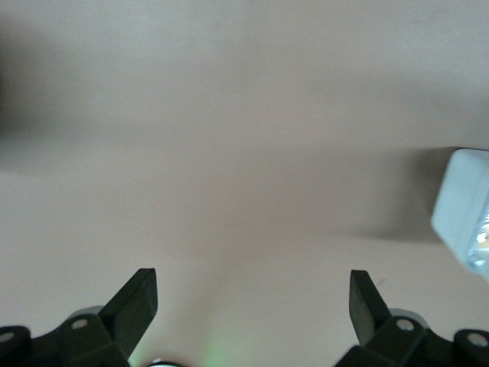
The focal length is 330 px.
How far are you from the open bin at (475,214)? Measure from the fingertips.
37.2 cm away.
